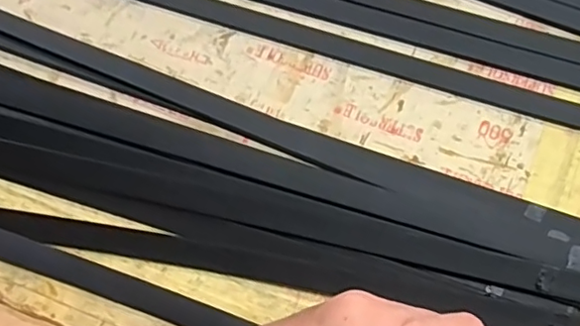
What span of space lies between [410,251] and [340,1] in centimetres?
17.3

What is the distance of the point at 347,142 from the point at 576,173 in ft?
0.434

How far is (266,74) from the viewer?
0.364 metres

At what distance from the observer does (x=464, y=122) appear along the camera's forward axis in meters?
0.335

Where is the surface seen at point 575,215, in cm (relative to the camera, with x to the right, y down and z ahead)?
(15.9, 2.9, 30.3)

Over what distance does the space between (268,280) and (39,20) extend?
8.98 inches

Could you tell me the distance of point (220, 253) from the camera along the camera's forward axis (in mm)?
317

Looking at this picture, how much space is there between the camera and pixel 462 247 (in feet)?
0.954

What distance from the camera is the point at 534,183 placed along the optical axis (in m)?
0.314

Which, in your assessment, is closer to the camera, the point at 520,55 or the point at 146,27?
the point at 520,55

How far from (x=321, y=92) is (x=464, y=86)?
8.6 cm

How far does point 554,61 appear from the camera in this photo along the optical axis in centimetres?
34.1

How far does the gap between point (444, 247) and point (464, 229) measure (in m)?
0.015

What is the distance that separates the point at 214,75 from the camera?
367 mm

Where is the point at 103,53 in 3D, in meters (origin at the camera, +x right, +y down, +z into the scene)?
(-0.112, -0.066, 0.384)

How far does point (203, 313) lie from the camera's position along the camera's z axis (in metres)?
0.314

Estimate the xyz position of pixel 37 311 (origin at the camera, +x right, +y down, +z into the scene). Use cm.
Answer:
(-13.3, 8.1, 32.2)

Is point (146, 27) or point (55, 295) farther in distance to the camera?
point (146, 27)

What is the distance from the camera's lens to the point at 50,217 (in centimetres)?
34.1

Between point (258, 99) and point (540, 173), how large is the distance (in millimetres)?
171
